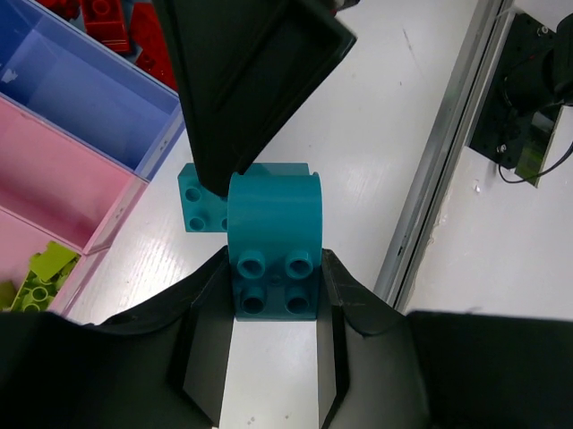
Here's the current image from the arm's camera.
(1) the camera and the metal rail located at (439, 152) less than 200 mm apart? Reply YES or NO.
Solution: NO
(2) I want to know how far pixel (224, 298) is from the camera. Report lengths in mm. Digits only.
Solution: 115
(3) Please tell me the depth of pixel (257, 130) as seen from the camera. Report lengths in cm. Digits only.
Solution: 13.3
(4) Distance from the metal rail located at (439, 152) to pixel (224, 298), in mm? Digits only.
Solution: 399
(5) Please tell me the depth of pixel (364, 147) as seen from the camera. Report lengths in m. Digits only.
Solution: 0.412
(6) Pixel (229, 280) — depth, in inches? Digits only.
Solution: 4.9
